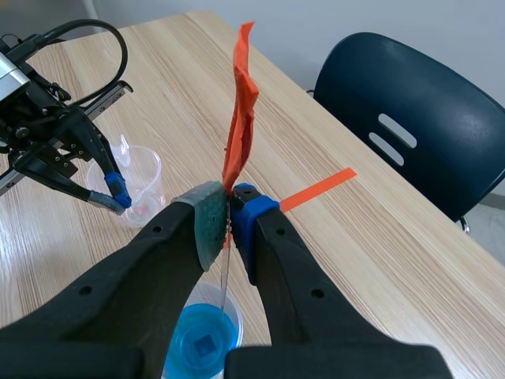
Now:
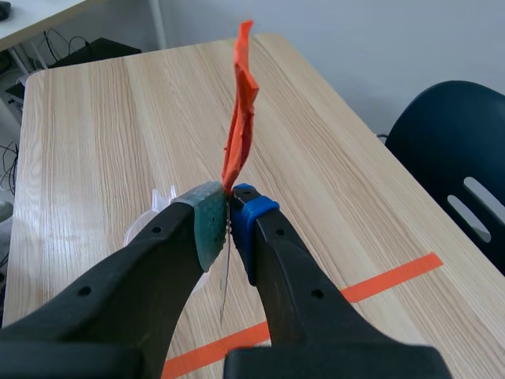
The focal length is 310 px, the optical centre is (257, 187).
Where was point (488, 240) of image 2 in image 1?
[400, 163]
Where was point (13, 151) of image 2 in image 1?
out of view
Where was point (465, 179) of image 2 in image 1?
[379, 116]
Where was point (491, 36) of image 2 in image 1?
out of view
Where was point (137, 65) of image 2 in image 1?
[76, 49]
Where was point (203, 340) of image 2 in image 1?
hidden
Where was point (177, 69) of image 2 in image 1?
[116, 49]
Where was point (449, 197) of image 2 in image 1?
[370, 134]
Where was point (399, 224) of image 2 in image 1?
[321, 150]
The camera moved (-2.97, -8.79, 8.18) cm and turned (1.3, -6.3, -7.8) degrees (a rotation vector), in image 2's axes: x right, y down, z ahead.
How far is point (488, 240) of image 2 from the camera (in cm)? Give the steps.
In image 1: (400, 163)
Lens distortion: small
With the camera's turn undone = (400, 163) rotated by (-1.3, 6.3, 7.8) degrees = (445, 192)
Parallax in y = 192 - 240 = -48 px
Pixels from centre = 192 - 187 = 5 px
Depth = (focal length · move down - pixels from centre · move ahead) / parallax = (310 · (-8.79) - 5 · 8.18) / (-48) = (-2724.9 - 40.9) / (-48) = -2765.8 / (-48) = 57.6 cm
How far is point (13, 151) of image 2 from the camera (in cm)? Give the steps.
In image 1: out of view, so can't triangulate
Depth by eye ≈ 117.4 cm
